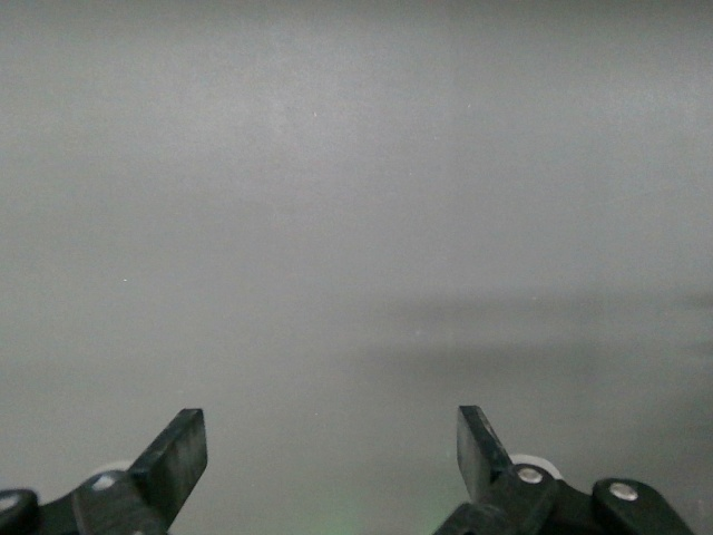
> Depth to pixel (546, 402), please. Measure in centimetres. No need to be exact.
59 cm
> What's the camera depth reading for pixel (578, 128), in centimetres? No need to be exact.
52 cm
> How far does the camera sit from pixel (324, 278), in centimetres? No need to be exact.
57 cm
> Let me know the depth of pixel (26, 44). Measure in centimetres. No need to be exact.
53 cm
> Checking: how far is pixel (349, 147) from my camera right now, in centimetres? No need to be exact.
54 cm
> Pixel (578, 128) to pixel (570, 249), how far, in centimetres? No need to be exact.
15 cm
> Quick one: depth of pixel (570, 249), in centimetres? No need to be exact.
55 cm
